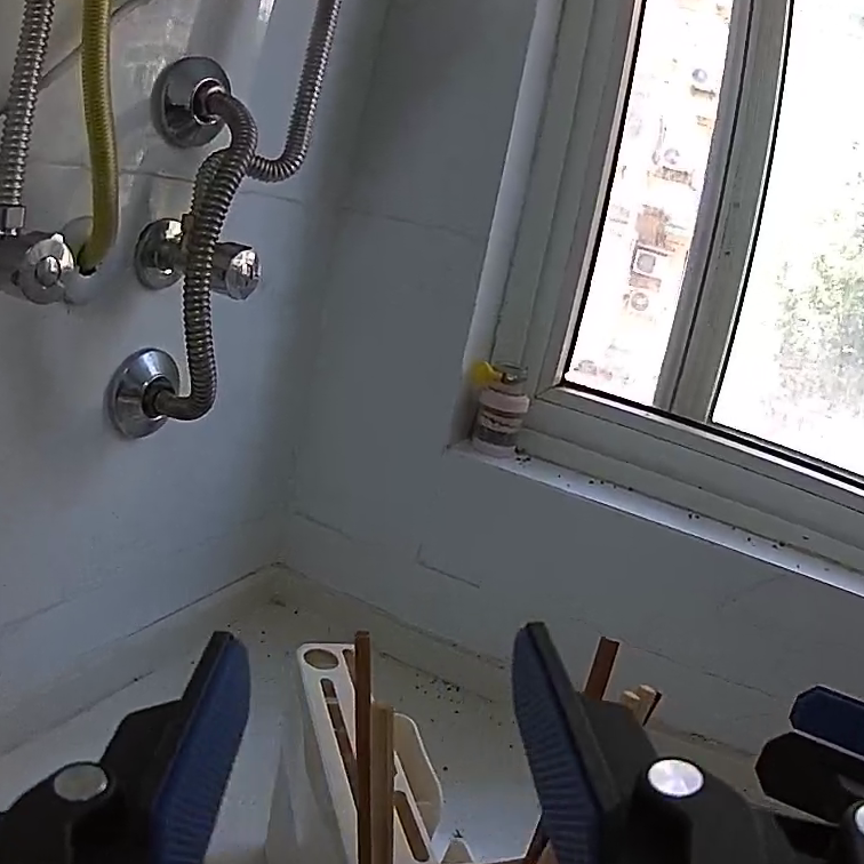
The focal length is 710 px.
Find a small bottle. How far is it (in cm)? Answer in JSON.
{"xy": [500, 381], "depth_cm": 60.2}
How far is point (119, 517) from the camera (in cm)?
49.8
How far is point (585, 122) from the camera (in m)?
0.563
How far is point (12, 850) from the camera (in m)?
0.065
